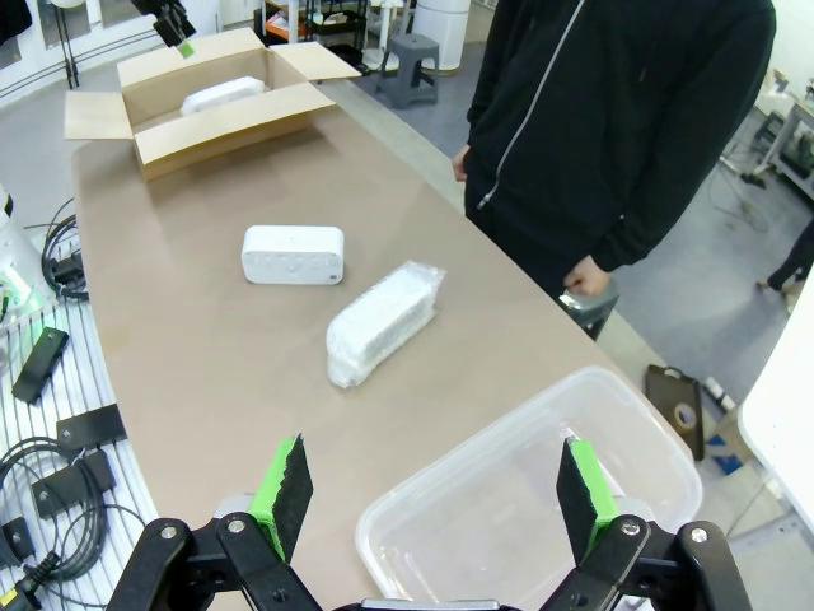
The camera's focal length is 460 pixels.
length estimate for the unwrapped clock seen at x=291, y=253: 13.7 cm
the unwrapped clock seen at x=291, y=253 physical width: 8.0 cm
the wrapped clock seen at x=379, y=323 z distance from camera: 51.2 cm
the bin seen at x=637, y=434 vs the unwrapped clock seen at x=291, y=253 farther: The unwrapped clock
